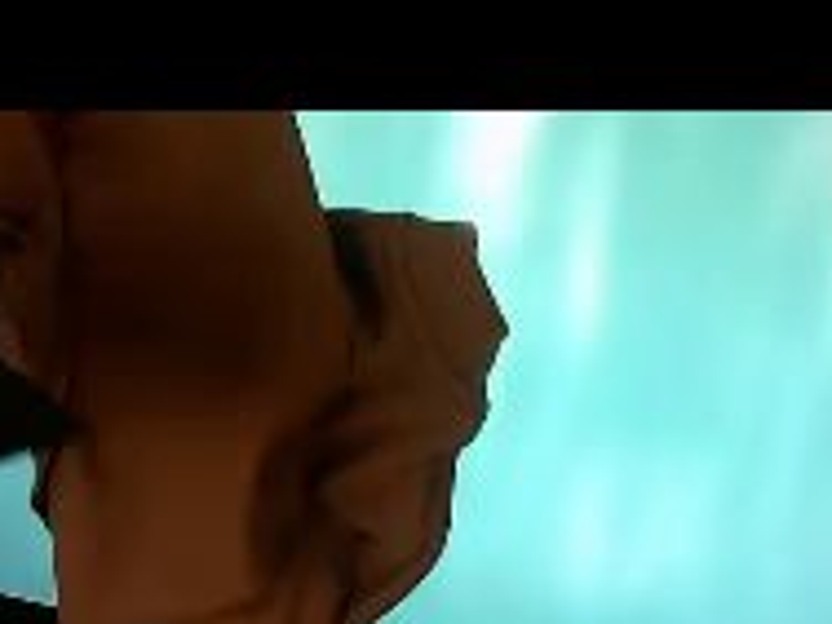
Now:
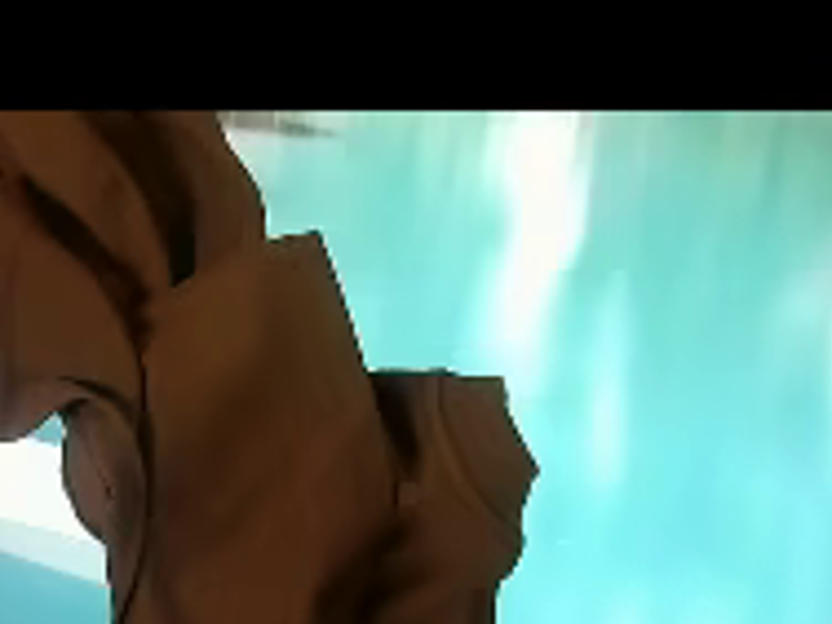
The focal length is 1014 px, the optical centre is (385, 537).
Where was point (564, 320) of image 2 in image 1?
[548, 154]
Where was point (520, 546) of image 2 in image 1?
[484, 412]
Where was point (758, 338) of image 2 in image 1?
[761, 185]
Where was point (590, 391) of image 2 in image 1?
[572, 238]
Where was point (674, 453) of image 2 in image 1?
[658, 312]
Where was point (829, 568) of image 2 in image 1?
[811, 443]
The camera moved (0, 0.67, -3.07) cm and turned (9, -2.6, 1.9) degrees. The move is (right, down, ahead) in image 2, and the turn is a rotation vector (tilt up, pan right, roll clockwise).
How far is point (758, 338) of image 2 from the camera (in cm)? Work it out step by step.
In image 1: (761, 185)
Lens distortion: small
Corrected for the turn = (761, 185) rotated by (-9, 2.6, -1.9) degrees = (788, 339)
Parallax in x = 788 - 758 = 30 px
Pixels from centre = 788 - 385 = 403 px
Depth = (focal length * move right - pixels from centre * move ahead) / parallax = (1014 * 0 - 403 * (-3.07)) / 30 = (0 - (-1237.21)) / 30 = 1237.21 / 30 = 41.2 cm
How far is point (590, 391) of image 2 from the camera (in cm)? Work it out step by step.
In image 1: (572, 238)
Lens distortion: small
Corrected for the turn = (572, 238) rotated by (-9, 2.6, -1.9) degrees = (606, 396)
Parallax in x = 606 - 590 = 16 px
Pixels from centre = 606 - 385 = 221 px
Depth = (focal length * move right - pixels from centre * move ahead) / parallax = (1014 * 0 - 221 * (-3.07)) / 16 = (0 - (-678.47)) / 16 = 678.47 / 16 = 42.4 cm
